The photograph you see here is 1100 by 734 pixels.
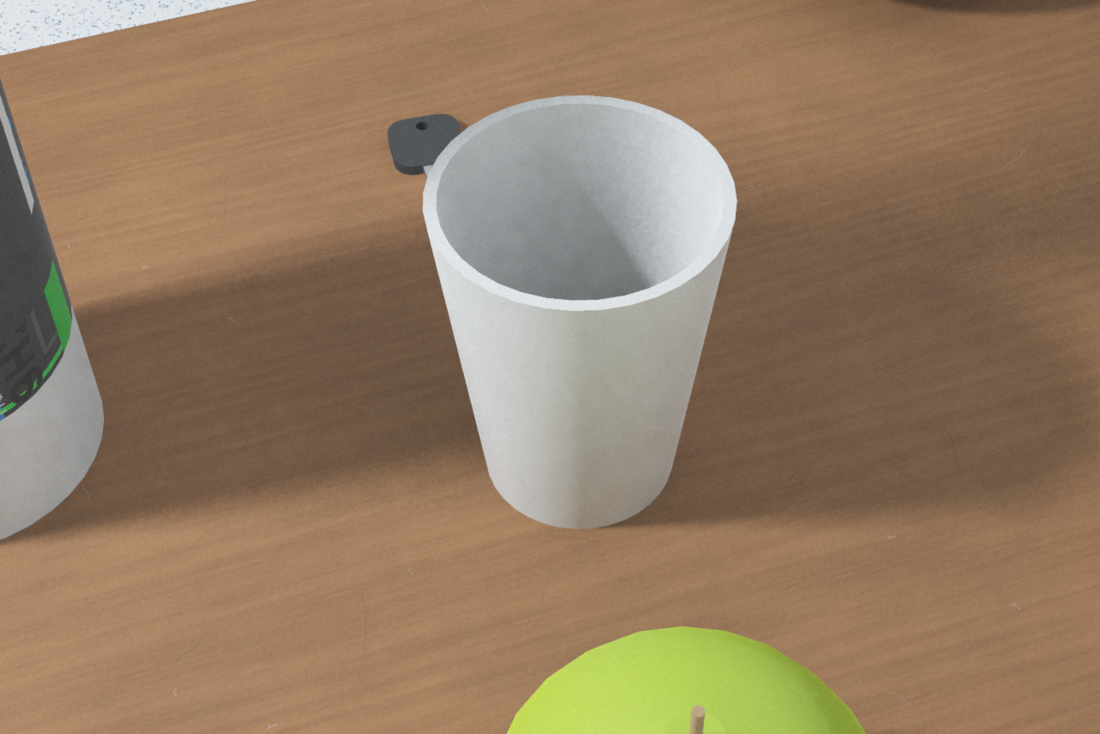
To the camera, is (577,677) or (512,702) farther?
(512,702)

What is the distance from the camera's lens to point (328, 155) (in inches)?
21.39

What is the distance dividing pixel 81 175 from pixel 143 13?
82 mm

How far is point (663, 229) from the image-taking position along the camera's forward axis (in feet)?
1.409

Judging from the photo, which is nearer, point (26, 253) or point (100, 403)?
point (26, 253)

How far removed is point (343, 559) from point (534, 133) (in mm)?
118

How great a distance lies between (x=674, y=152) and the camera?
1.356 feet

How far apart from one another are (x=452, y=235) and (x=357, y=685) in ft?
0.360

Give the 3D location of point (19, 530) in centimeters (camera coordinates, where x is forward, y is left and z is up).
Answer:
(44.9, 13.6, -4.2)

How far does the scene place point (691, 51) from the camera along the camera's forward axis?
22.65 inches

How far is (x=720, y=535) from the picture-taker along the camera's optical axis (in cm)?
44.6

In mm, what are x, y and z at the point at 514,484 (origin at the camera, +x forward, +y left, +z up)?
(441, 9, -30)

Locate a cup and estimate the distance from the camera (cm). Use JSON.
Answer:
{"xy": [578, 235], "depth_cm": 44.2}

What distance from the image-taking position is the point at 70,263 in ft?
1.684

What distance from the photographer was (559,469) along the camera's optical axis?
0.425 metres

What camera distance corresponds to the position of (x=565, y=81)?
0.566m

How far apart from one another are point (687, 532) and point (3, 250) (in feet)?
0.591
